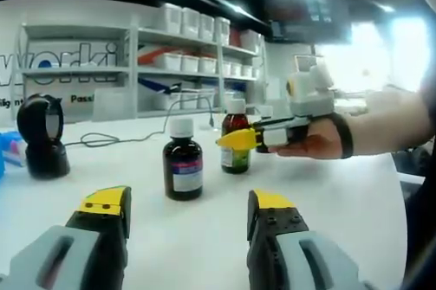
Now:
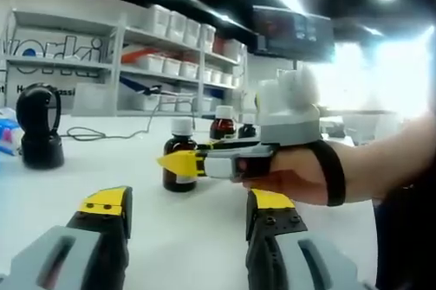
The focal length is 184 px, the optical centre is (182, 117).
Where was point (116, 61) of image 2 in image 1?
[133, 63]
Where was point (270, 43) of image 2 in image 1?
[285, 29]
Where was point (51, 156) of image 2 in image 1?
[56, 164]
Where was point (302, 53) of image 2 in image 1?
[318, 35]
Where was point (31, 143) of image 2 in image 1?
[34, 153]
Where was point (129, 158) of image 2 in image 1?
[139, 162]
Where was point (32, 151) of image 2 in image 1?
[36, 161]
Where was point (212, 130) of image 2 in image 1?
[224, 127]
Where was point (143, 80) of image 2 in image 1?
[163, 80]
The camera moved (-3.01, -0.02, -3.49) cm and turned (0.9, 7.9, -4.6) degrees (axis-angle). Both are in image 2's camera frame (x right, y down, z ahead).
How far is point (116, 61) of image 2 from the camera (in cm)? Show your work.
In image 1: (133, 63)
Lens distortion: too large to triangulate
Depth by eye ≈ 211.8 cm
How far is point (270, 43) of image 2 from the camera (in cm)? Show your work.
In image 1: (285, 29)
Lens distortion: too large to triangulate
Depth by eye ≈ 120.9 cm
